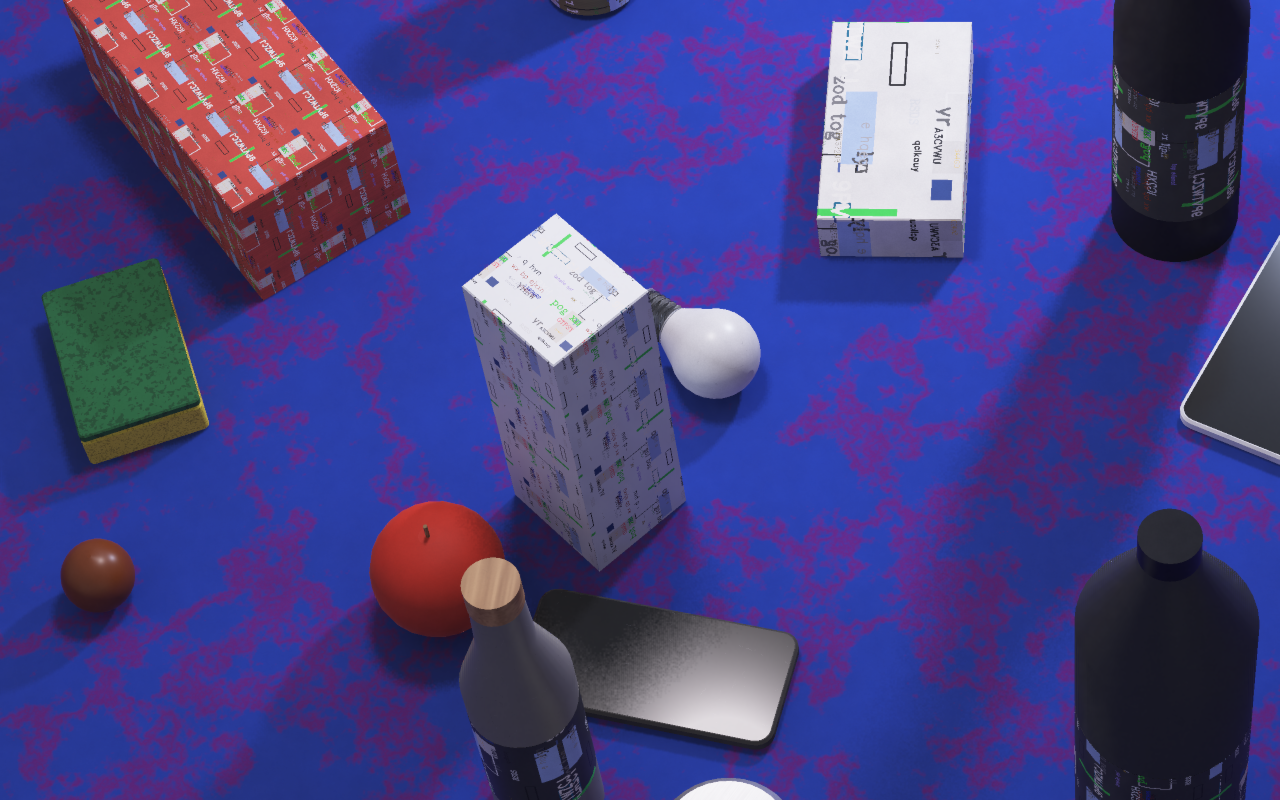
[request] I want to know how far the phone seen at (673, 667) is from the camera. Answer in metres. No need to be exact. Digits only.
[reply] 1.9
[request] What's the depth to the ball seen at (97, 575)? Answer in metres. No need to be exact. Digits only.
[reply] 1.9
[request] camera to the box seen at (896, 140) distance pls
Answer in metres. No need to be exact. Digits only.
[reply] 2.1
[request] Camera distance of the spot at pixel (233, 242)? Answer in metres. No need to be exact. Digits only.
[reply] 2.1
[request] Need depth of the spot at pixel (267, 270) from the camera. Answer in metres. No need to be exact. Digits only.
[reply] 2.1
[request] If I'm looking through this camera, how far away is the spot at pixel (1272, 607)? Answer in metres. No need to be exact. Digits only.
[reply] 1.9
